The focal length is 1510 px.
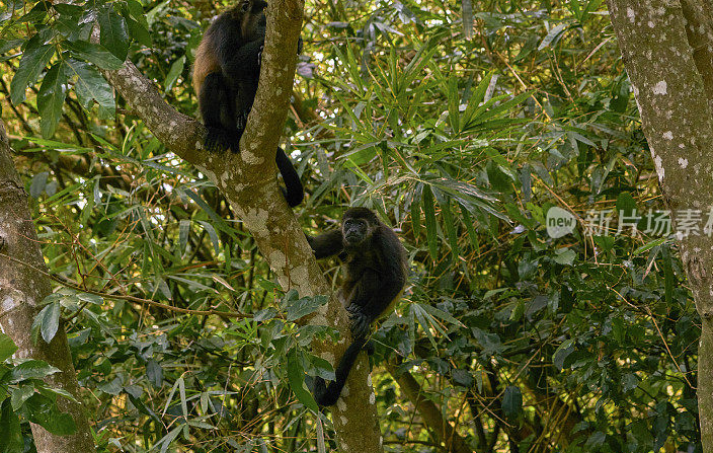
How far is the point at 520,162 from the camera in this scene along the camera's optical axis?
8252 mm

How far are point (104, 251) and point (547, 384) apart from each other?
325 centimetres

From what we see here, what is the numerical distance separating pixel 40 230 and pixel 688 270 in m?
5.56

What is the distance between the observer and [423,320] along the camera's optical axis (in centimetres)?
722

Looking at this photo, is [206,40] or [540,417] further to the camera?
[540,417]

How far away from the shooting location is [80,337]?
6.90 meters

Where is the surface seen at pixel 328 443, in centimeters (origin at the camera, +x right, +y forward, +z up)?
(-17, 904, -129)

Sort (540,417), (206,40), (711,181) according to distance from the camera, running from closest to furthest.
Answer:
1. (711,181)
2. (206,40)
3. (540,417)

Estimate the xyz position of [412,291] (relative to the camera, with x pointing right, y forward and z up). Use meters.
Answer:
(0.32, 8.55, -0.37)

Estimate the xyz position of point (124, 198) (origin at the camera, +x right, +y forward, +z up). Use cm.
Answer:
(-149, 971, 18)

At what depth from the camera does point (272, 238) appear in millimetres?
5557

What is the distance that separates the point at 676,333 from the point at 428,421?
3.14m

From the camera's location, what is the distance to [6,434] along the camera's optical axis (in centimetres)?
400

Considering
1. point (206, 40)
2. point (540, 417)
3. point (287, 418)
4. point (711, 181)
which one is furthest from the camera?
point (540, 417)

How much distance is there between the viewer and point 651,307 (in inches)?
322

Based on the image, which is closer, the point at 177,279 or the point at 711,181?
the point at 711,181

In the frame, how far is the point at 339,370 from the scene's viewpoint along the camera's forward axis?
18.9 feet

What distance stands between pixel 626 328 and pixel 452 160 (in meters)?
1.20

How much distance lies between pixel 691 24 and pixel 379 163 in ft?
13.0

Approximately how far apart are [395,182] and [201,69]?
142cm

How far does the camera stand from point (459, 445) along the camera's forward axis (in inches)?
417

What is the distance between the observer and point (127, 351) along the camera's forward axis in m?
7.88
